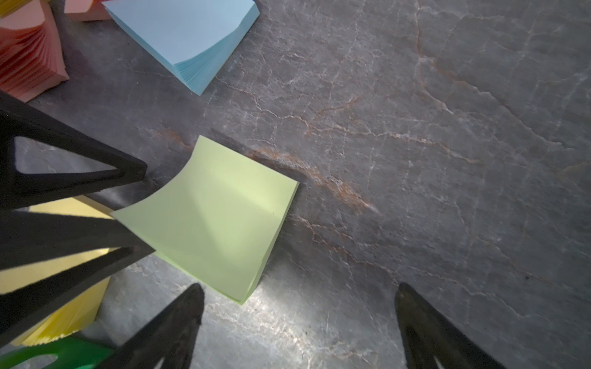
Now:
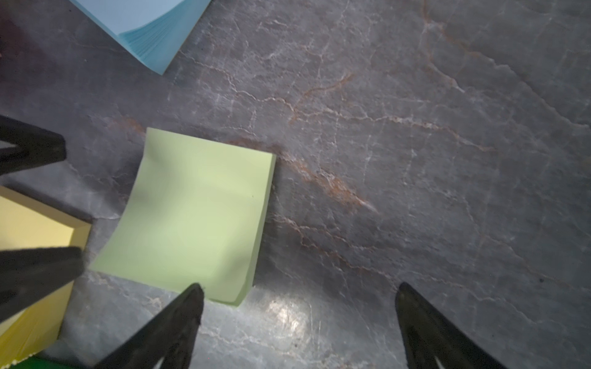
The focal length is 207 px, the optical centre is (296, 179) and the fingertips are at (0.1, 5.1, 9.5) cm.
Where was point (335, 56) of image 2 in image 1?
[344, 82]
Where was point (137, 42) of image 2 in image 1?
[185, 71]
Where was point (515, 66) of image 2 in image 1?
[496, 93]
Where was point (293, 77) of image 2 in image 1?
[309, 99]
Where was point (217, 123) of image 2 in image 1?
[244, 135]
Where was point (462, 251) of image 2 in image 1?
[455, 250]
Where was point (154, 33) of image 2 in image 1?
[199, 63]
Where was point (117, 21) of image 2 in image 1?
[172, 55]
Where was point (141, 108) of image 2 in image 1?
[181, 122]
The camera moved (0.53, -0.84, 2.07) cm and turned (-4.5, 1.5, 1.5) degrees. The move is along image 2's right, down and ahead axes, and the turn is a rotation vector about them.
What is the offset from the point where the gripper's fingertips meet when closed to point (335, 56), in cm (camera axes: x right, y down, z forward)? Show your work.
Match in image 1: (344, 82)
Lens distortion: small
With the camera's turn undone = (344, 82) rotated by (4.5, -1.5, -1.5) degrees = (337, 61)
Shift in y = 61 - 56 = 5 px, too small to triangulate
Estimated depth ~ 12.2 cm
Right of the camera ~ 2.3 cm
Down from the camera ~ -6.8 cm
Offset = (right, down, depth) - fingertips = (2.3, -6.8, 12.2) - (0.1, 5.1, 9.5) = (2.2, -11.9, 2.7) cm
Is that point where the fingertips would close? no
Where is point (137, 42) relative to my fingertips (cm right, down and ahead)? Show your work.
Match in image 1: (185, 71)
Lens distortion: small
With the camera's turn undone = (185, 71) rotated by (4.5, -1.5, -1.5) degrees = (169, 51)
Shift in x = 169 - 137 = 32 px
Pixels from centre = 169 - 296 = -127 px
Depth = (focal length * move right - pixels from centre * move ahead) / shift = (207 * 0.53 - (-127) * 2.07) / 32 = (109.71 - (-262.89)) / 32 = 372.6 / 32 = 11.6 cm
Right of the camera ~ -8.9 cm
Down from the camera ~ -7.1 cm
Offset = (right, down, depth) - fingertips = (-8.9, -7.1, 11.6) - (0.1, 5.1, 9.5) = (-9.0, -12.2, 2.1) cm
Is that point where the fingertips would close? no
